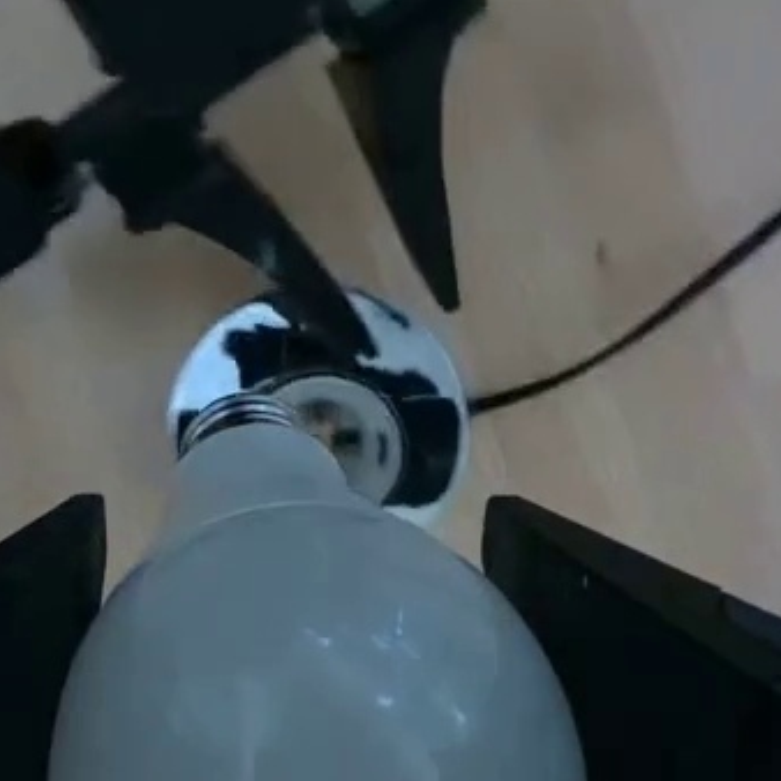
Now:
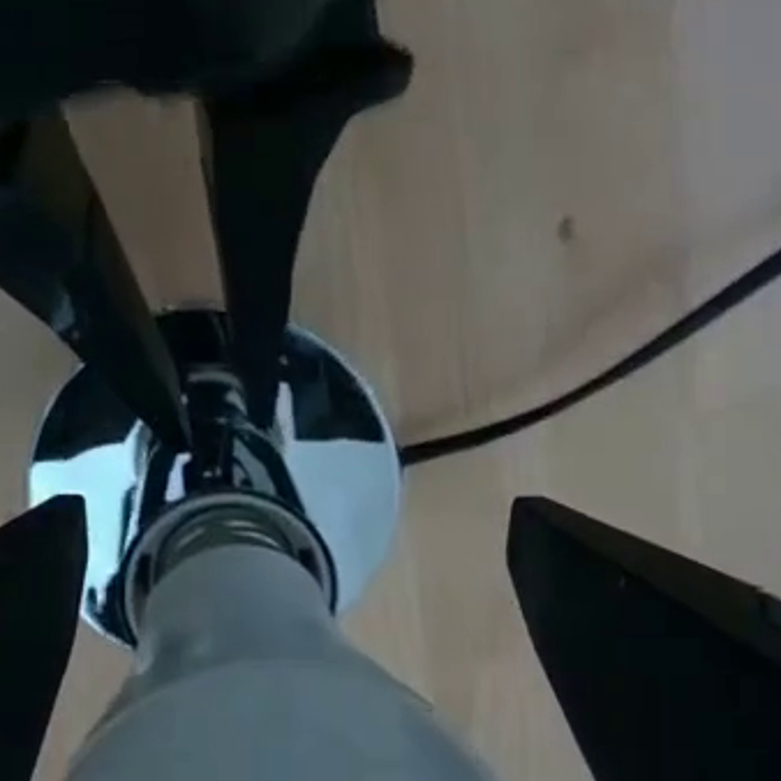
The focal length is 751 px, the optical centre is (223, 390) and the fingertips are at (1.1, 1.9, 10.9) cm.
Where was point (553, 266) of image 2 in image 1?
[594, 281]
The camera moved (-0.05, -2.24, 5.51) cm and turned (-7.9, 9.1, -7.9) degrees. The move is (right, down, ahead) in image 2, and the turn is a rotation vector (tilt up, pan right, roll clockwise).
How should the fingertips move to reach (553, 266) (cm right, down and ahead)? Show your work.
Same point in image 1: (594, 281)
Lens distortion: small
Corrected for the turn = (594, 281) rotated by (7.9, -9.1, 7.9) degrees = (480, 226)
Shift in x = 480 - 553 = -73 px
Pixels from centre = 480 - 223 = 257 px
Depth = (focal length · move right - pixels from centre · move ahead) / shift = (751 · (-0.05) - 257 · 5.51) / (-73) = (-37.55 - 1416.07) / (-73) = -1453.62 / (-73) = 19.9 cm
Right of the camera = (x - centre x) · depth / focal length = (553 - 223) · 19.9 / 751 = 8.7 cm
Down from the camera = (y - centre y) · depth / focal length = (266 - 390) · 19.9 / 751 = -3.3 cm
Offset = (right, down, depth) - fingertips = (8.7, -3.3, 19.9) - (1.1, 1.9, 10.9) = (7.6, -5.2, 9.0) cm
If I closed now, would that point be between the fingertips? no
